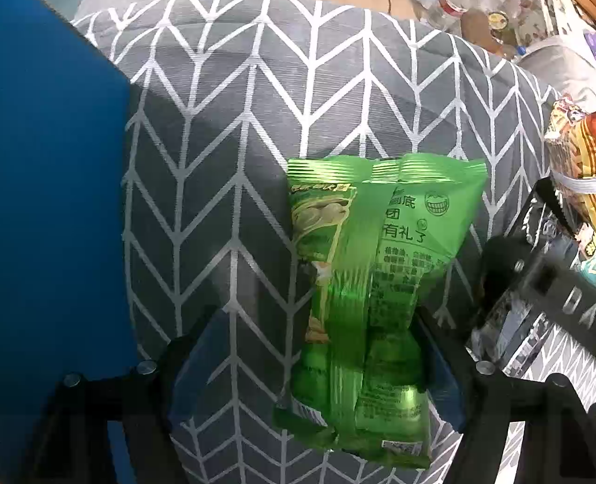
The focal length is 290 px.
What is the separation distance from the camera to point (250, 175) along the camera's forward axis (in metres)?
0.123

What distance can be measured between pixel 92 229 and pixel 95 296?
0.085ft

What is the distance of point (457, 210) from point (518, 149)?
0.103m

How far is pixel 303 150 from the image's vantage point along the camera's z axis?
0.124 meters

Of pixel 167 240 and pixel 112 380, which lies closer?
pixel 112 380

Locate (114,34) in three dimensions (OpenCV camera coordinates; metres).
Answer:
(-0.106, -0.115, 0.104)

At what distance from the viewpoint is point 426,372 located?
86 mm

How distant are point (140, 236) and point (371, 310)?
0.352ft

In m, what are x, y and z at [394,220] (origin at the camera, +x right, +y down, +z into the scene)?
(0.032, -0.007, 0.092)

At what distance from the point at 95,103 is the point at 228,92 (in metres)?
0.062

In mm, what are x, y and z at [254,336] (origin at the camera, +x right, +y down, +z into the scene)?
(-22, 46, 133)

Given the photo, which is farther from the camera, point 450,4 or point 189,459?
point 450,4

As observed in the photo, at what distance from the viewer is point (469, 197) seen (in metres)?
0.089

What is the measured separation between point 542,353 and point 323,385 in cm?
20.4

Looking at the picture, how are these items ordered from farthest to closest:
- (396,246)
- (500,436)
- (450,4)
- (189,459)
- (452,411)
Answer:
1. (450,4)
2. (189,459)
3. (396,246)
4. (452,411)
5. (500,436)

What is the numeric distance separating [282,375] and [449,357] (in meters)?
0.089

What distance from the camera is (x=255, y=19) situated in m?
0.111

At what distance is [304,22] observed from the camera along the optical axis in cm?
11.4

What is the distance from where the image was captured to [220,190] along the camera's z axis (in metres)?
0.123

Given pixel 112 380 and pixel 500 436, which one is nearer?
pixel 500 436

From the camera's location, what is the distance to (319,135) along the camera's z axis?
123mm

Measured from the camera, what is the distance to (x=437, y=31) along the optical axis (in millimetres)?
119

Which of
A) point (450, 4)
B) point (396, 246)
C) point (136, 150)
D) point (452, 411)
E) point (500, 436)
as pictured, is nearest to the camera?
point (500, 436)
